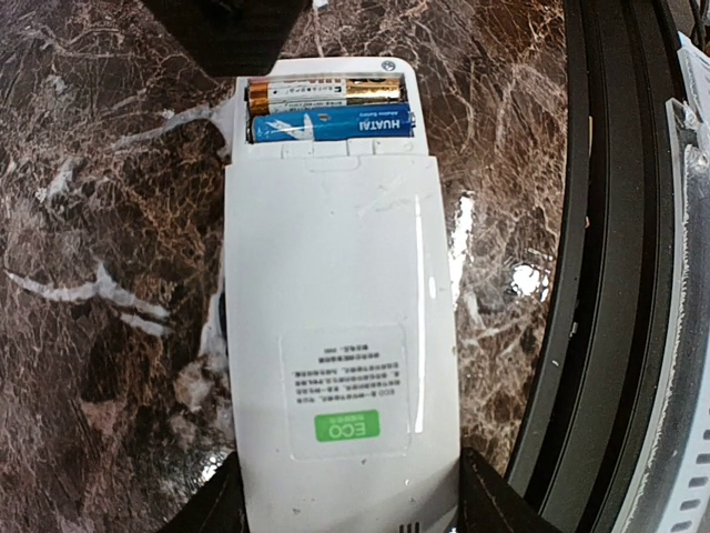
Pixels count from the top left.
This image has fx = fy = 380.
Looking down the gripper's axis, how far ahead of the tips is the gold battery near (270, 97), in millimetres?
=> Along the tool axis, the gold battery near (270, 97) sits beyond the tool tip by 45 millimetres.
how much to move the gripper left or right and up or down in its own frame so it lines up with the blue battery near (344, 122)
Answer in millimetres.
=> The sideways and vertical offset from the gripper's axis to the blue battery near (344, 122) is 3 millimetres to the left and 83 millimetres up.
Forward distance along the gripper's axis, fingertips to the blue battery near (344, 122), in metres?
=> The axial distance from the jaws to the blue battery near (344, 122) is 0.040 metres.
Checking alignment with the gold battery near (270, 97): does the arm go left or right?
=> With respect to the fingers, the gold battery near (270, 97) is located on the left.
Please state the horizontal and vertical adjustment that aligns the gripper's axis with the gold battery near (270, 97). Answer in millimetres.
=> Aligning the claw with the gold battery near (270, 97) in the tool frame takes 24 millimetres to the left and 91 millimetres up.
